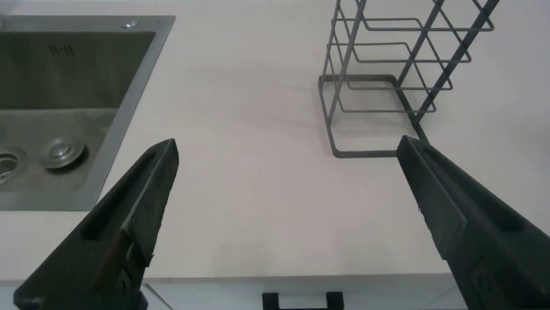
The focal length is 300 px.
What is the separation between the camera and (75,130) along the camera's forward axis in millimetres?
591

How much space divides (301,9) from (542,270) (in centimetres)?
62.1

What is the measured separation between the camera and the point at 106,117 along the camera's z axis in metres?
0.612

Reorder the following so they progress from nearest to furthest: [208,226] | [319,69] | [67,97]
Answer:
[208,226]
[319,69]
[67,97]

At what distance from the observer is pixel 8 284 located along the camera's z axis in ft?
0.790

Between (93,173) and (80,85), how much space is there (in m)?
0.379

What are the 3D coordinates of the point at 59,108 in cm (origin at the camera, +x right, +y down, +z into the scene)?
(-46.8, -10.0, 62.0)

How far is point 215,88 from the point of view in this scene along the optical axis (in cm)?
41.5

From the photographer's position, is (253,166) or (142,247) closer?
(142,247)

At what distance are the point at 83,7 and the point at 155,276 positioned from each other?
0.604 m

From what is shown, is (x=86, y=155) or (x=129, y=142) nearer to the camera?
(x=129, y=142)

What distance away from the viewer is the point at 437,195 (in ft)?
0.325

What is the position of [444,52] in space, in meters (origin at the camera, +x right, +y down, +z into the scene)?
(0.288, -0.174, 0.507)

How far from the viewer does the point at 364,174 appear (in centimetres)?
32.4

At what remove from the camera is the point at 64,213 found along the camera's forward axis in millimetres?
280

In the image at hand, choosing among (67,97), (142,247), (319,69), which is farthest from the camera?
(67,97)

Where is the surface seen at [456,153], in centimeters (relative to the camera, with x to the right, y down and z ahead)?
(21.4, -0.2, 35.0)

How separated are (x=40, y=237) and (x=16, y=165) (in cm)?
39.6

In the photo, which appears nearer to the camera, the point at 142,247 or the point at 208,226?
the point at 142,247

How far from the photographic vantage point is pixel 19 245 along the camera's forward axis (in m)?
0.258

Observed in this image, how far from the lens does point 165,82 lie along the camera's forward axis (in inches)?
16.60

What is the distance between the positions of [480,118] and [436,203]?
1.221 ft

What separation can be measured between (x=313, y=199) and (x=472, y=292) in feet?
0.710
